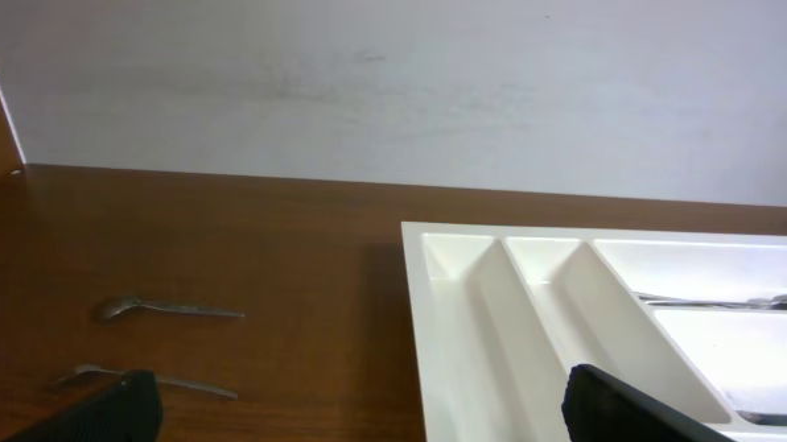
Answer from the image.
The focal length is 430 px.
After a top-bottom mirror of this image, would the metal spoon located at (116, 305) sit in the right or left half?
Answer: left
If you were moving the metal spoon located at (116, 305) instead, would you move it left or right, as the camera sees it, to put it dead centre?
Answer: right
